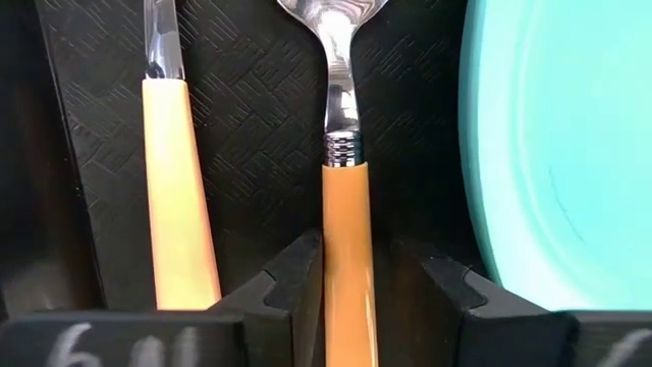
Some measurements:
claw tip to the spoon at 346,234 distance	0.020 meters
tool tip to the fork at 174,204	0.057 meters
